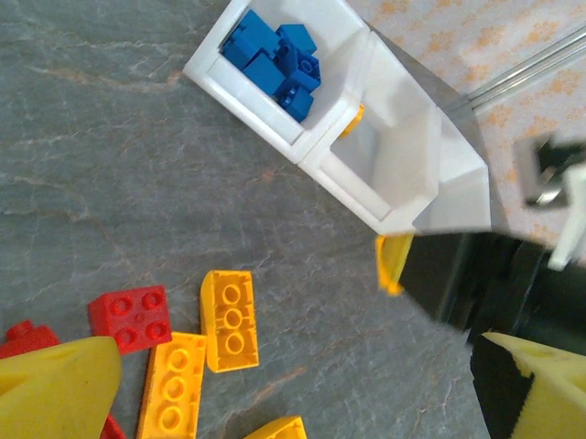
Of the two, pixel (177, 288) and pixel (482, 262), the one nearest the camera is pixel (482, 262).
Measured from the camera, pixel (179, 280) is 24.7 centimeters away.
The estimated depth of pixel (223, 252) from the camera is 27.6 centimeters.
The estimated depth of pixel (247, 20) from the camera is 32.7 centimeters.
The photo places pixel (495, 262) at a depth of 19.9 centimeters.
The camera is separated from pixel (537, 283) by 18.4 centimeters.
